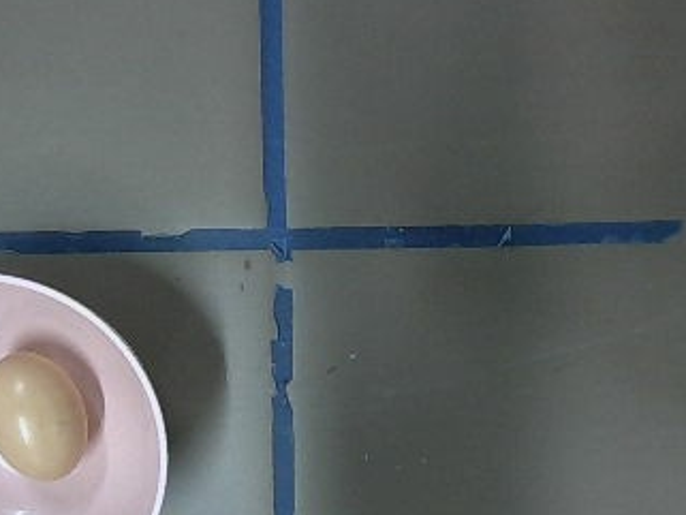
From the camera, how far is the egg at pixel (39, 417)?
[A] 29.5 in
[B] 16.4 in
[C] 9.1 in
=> [B] 16.4 in
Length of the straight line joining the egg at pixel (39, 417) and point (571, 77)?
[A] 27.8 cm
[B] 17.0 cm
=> [A] 27.8 cm
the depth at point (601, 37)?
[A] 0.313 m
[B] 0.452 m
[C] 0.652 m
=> [B] 0.452 m
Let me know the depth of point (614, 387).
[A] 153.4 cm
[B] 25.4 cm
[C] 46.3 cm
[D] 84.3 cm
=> [C] 46.3 cm
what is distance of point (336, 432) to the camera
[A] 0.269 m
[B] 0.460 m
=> [B] 0.460 m
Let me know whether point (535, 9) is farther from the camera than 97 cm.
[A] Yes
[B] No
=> [B] No
